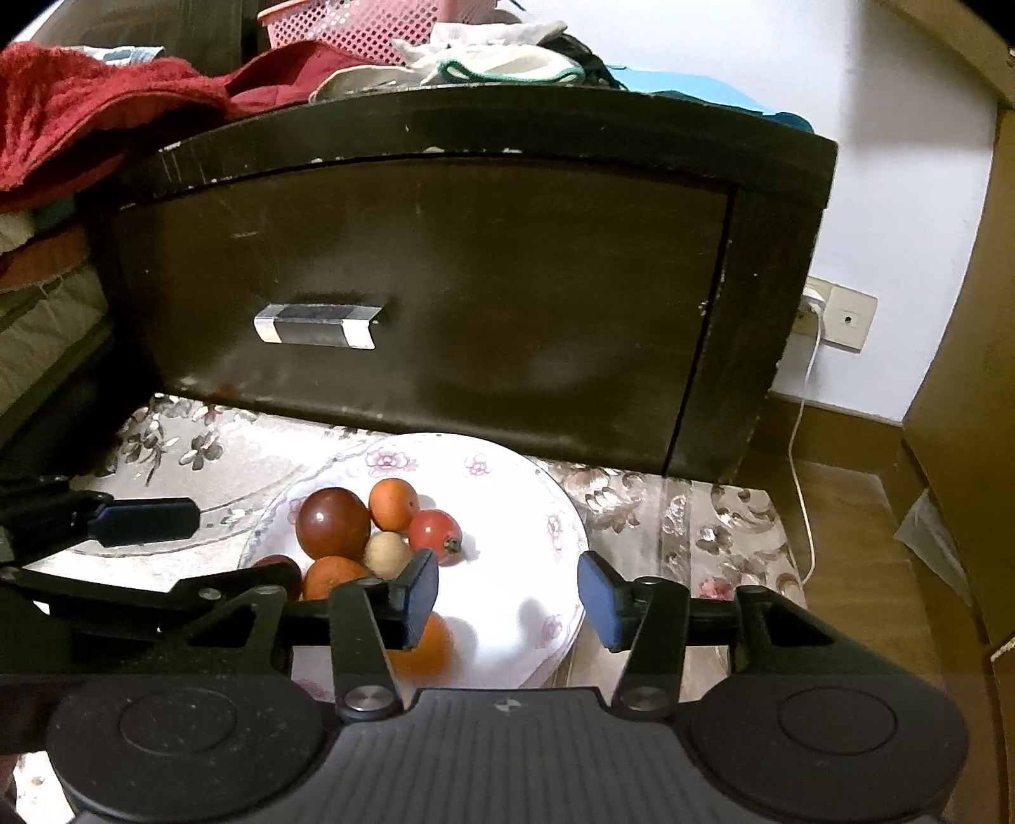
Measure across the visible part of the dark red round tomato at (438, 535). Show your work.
Real span ≈ 3.0 cm
Edges: (409, 523), (461, 546)
Span in the image = √((461 − 409)² + (546 − 523)²) = 57 px
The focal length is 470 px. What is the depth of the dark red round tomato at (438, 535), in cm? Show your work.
Distance from the camera = focal length × real span ÷ span in the image = 470 × 3.0 ÷ 57 = 24.7 cm
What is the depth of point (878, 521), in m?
0.581
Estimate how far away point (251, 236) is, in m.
0.239
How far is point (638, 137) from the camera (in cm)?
16.5
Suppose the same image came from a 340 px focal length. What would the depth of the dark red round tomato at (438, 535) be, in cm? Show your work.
Distance from the camera = focal length × real span ÷ span in the image = 340 × 3.0 ÷ 57 = 17.9 cm
